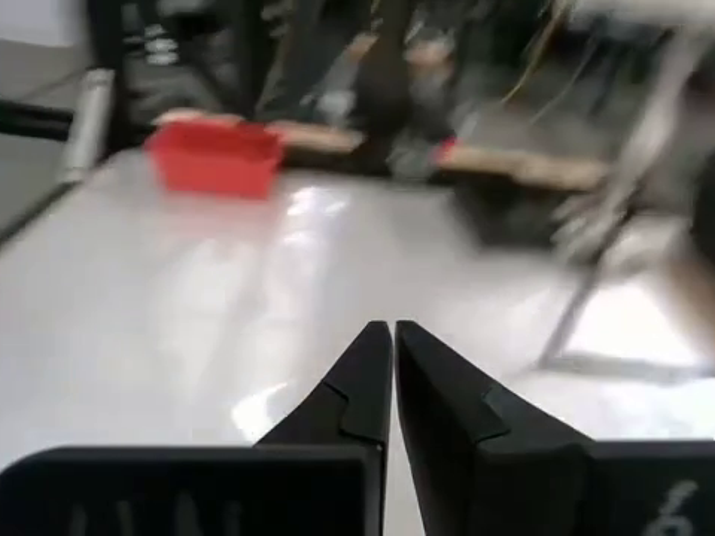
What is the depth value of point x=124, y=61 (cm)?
around 62.8 centimeters
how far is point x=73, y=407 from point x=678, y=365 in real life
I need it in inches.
around 20.5 inches
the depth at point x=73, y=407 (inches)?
around 13.1 inches
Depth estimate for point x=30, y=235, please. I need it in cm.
around 48.9 centimeters
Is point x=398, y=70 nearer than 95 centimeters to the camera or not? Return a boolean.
true
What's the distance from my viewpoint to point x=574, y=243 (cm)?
around 56.7 centimeters
